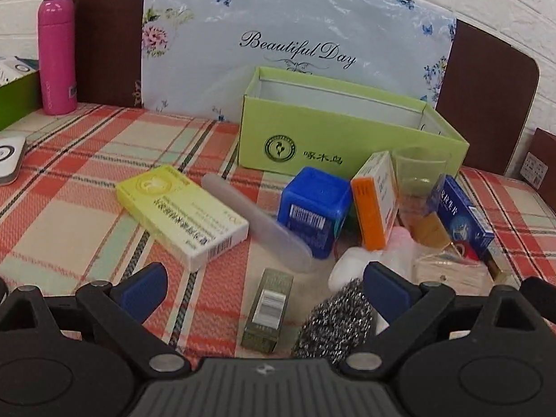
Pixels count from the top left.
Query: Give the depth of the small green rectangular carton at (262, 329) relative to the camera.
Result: 198 mm.
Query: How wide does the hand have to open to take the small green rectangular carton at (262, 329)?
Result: 23 mm.
